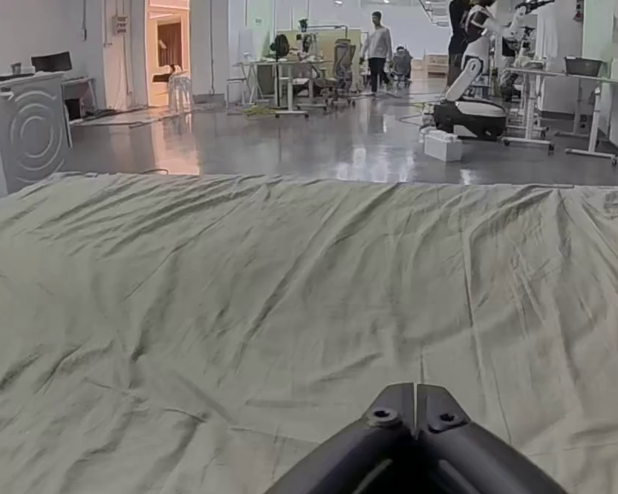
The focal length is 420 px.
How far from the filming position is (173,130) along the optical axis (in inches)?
205.64

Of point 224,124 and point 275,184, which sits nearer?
point 275,184

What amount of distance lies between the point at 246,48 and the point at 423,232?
23.854ft

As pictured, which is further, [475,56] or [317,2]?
[317,2]

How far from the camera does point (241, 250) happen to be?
2.308ft

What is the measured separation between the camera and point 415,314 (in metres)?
0.502

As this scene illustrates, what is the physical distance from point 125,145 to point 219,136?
116.3 cm

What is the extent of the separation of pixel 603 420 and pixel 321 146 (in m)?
3.718

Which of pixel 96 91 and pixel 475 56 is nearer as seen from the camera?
pixel 475 56

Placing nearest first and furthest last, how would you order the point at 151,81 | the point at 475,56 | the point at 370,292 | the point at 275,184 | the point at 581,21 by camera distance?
the point at 370,292, the point at 275,184, the point at 475,56, the point at 581,21, the point at 151,81

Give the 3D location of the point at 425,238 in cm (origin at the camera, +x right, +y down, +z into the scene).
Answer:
(19.7, -1.4, 69.3)

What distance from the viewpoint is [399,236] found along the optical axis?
70.9cm

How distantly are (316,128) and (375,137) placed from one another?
892mm

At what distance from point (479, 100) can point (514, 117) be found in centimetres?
68.9

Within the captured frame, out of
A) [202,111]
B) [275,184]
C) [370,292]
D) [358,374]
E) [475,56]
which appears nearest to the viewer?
[358,374]

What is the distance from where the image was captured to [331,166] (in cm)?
322.8

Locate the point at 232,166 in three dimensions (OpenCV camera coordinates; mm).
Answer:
(-643, -645, 3450)

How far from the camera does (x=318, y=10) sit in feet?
22.177

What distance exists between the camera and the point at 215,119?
570.9cm

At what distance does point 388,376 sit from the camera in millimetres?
409

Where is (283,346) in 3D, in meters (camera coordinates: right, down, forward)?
(-0.031, 0.111, 0.471)

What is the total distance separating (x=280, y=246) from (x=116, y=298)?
10.91 inches

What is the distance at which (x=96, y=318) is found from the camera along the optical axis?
21.02 inches
